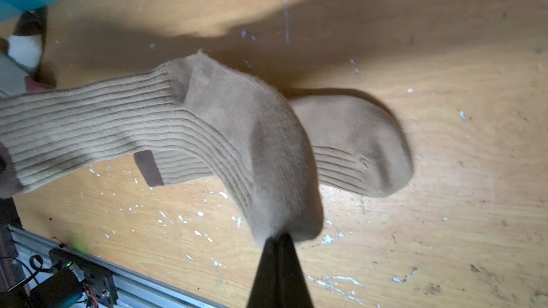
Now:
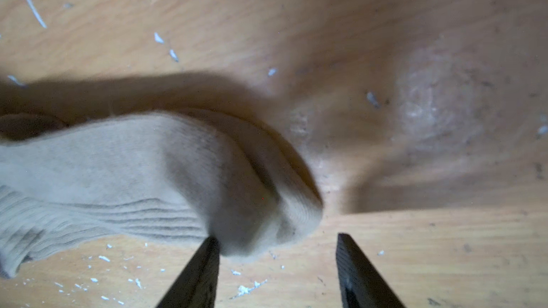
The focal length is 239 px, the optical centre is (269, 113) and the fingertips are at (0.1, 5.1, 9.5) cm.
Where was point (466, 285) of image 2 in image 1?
[500, 255]
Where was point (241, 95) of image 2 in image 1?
[388, 99]
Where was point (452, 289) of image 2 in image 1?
[490, 257]
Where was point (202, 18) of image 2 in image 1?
[382, 57]
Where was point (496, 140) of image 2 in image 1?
[528, 151]
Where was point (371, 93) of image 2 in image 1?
[462, 111]
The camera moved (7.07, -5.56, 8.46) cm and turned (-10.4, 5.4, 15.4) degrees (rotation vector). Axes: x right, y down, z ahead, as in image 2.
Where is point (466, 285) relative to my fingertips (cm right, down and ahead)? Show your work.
In image 1: (500, 255)
Lens distortion: small
With the camera's turn undone = (500, 255) rotated by (10.4, -5.4, -15.4) degrees = (468, 141)
Parallax in y = 141 − 285 = -144 px
Pixels from centre = 141 − 113 = 28 px
Depth = (focal length × move down − pixels from centre × move ahead) ÷ parallax = (239 × (-5.56) − 28 × 8.46) ÷ (-144) = (-1328.84 − 236.88) ÷ (-144) = -1565.72 ÷ (-144) = 10.9 cm
Right of the camera ≈ 9.0 cm
Down from the camera ≈ 7.4 cm
Offset = (right, down, depth) − fingertips = (9.0, 7.4, 10.9) − (0.1, 5.1, 9.5) = (8.9, 2.3, 1.4) cm
If I closed now, would that point be between the fingertips? no
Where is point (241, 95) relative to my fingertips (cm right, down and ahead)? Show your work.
In image 1: (388, 99)
Lens distortion: small
With the camera's turn undone = (388, 99) rotated by (10.4, -5.4, -15.4) degrees = (352, 28)
Parallax in x = 352 − 241 = 111 px
Pixels from centre = 352 − 269 = 83 px
Depth = (focal length × move right − pixels from centre × move ahead) ÷ parallax = (239 × 7.07 − 83 × 8.46) ÷ 111 = (1689.73 − 702.18) ÷ 111 = 987.55 ÷ 111 = 8.9 cm
Right of the camera = (x − centre x) × depth ÷ focal length = (241 − 269) × 8.9 ÷ 239 = -1.0 cm
Down from the camera = (y − centre y) × depth ÷ focal length = (95 − 113) × 8.9 ÷ 239 = -0.7 cm
Offset = (right, down, depth) − fingertips = (-1.0, -0.7, 8.9) − (0.1, 5.1, 9.5) = (-1.1, -5.8, -0.6) cm
If I closed now, would that point be between the fingertips? no
